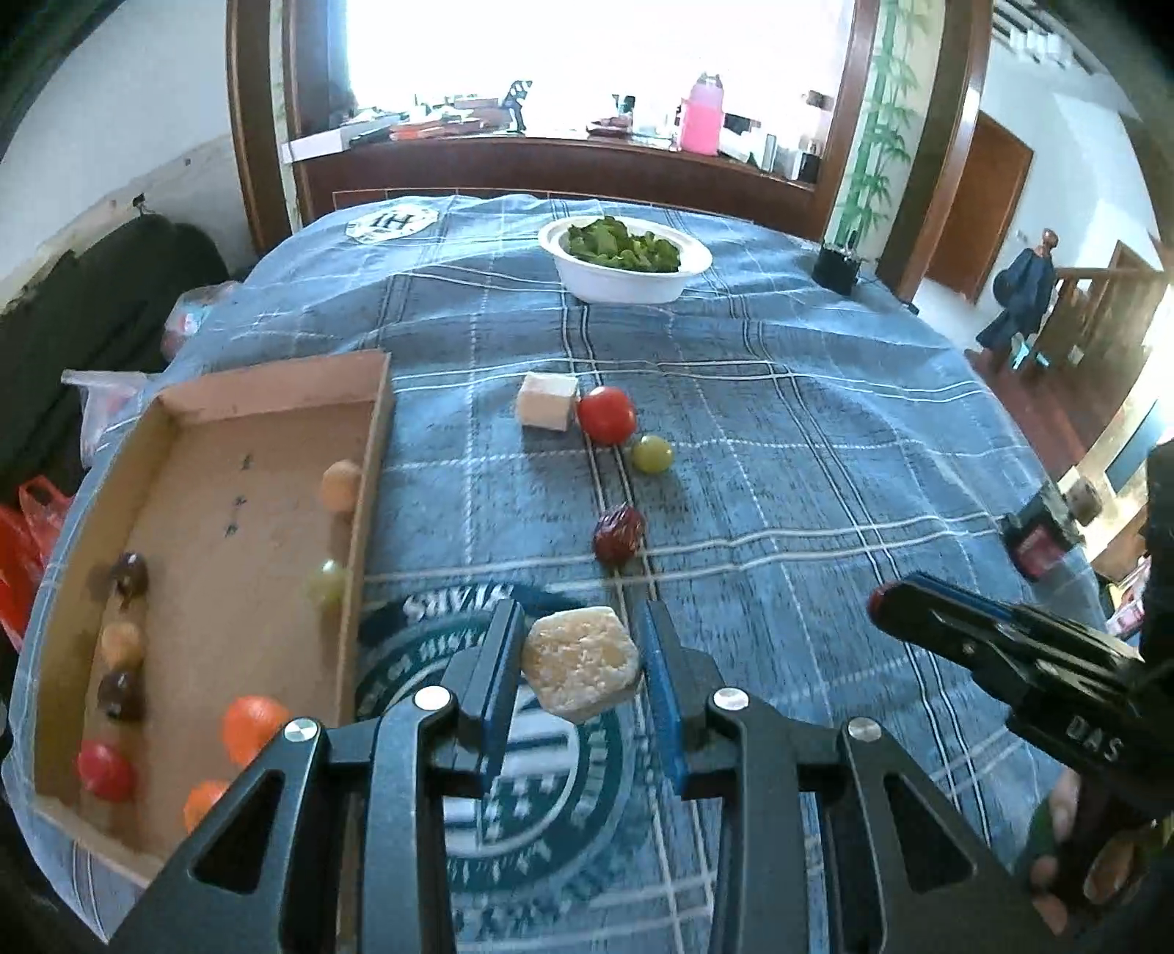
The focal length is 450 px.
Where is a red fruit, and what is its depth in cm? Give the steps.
Location: (605, 409)
Edges: (590, 392), (624, 440)
Apparent span = √((624 − 590)² + (440 − 392)²) = 59 px
Actual span ≈ 3.2 cm
Depth = focal length × actual span ÷ apparent span = 450 × 3.2 ÷ 59 = 24.4 cm
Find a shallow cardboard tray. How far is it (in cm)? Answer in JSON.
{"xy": [210, 488], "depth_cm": 20.9}
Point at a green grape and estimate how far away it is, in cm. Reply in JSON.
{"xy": [654, 452], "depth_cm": 23.8}
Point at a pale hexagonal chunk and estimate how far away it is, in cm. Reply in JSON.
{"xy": [580, 660], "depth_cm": 10.9}
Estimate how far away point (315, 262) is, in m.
0.395
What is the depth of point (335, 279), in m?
0.377
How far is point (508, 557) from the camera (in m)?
0.207
